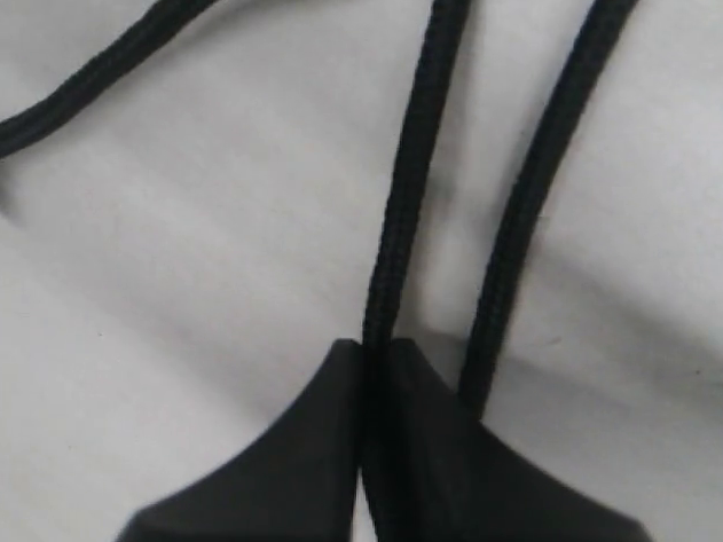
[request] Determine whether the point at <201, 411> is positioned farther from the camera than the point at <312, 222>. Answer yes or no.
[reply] Yes
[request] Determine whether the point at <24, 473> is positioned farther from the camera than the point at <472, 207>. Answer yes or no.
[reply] Yes
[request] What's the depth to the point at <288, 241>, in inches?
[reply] 5.4
